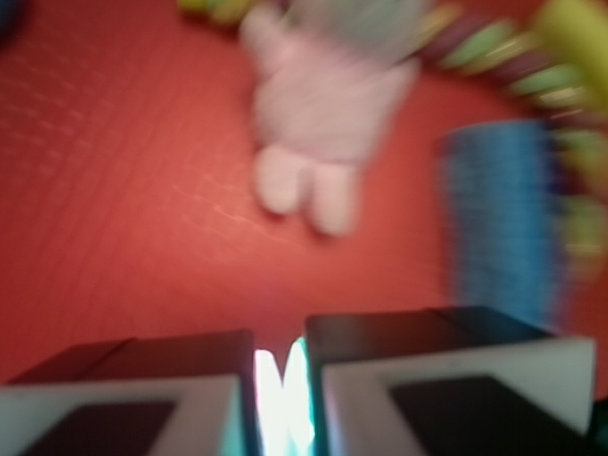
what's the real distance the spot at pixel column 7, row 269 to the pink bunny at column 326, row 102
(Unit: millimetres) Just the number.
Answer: 126
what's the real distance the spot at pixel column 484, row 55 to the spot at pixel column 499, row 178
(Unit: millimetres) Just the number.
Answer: 43
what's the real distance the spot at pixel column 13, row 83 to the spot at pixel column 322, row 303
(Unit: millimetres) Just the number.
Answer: 143
